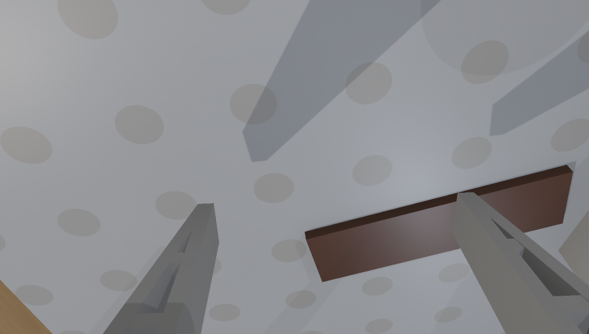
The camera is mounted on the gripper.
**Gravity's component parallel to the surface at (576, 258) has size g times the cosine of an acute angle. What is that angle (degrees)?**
0°.

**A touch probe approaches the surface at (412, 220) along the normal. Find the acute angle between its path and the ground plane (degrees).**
90°.

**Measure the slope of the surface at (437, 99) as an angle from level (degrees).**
0°.

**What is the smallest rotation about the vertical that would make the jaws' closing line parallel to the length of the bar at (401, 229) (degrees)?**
13°.

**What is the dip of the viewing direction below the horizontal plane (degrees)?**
50°.

